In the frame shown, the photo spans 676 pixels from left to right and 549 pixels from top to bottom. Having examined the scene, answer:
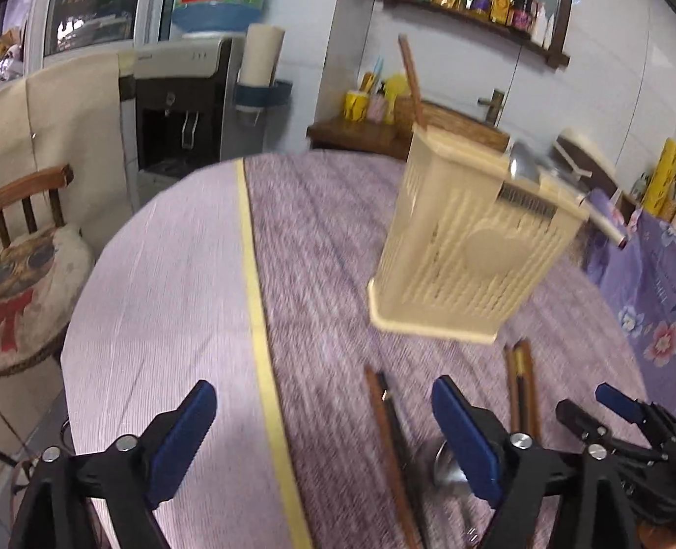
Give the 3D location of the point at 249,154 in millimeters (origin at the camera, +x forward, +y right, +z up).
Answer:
(862, -271, 379)

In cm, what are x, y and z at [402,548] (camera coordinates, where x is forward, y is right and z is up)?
(11.8, 4.0, -15.7)

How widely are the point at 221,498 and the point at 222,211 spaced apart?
30.2cm

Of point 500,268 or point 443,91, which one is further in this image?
point 443,91

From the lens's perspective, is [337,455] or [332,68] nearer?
[337,455]

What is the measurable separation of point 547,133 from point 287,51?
1.014 metres

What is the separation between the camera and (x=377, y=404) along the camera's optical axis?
7.59 inches

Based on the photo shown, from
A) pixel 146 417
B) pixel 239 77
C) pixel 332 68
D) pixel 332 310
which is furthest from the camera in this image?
pixel 332 68

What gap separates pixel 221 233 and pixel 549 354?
0.387m

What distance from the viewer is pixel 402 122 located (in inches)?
31.87

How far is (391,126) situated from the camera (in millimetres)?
1015

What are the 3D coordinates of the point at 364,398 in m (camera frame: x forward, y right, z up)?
(0.197, 0.019, -0.085)

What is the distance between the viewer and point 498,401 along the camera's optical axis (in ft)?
0.695

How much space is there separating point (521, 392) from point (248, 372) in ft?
0.758

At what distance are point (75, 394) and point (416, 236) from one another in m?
0.264

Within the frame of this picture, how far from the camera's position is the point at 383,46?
0.929m

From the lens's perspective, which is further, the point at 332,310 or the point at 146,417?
the point at 332,310

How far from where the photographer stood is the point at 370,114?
1002mm

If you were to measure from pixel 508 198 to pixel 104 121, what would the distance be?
3.062ft

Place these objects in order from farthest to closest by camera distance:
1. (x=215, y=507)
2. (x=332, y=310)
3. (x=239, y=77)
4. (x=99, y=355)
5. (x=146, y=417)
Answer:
(x=239, y=77) → (x=332, y=310) → (x=99, y=355) → (x=146, y=417) → (x=215, y=507)

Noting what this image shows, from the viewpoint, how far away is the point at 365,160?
594mm

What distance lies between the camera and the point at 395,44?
35.92 inches

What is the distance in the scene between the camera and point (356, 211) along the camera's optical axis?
1.324 feet
